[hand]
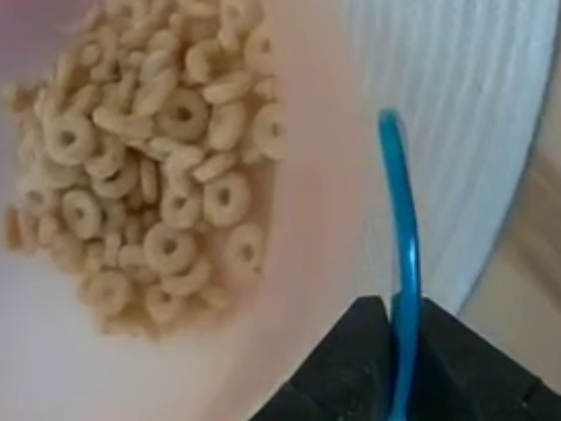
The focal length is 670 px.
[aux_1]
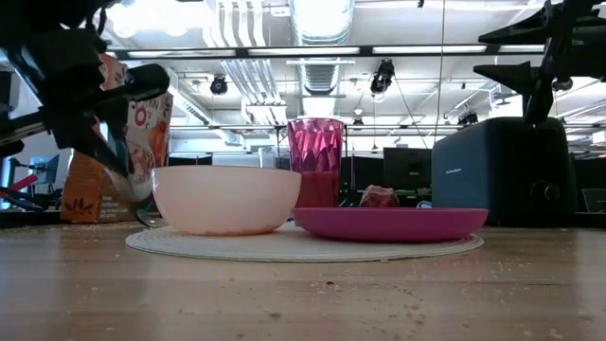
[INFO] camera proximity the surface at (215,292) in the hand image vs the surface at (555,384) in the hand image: the surface at (555,384) in the hand image
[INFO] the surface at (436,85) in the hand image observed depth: 0.17 m
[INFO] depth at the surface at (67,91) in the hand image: 0.22 m
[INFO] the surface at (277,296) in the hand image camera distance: 0.19 m
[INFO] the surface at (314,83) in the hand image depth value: 0.18 m
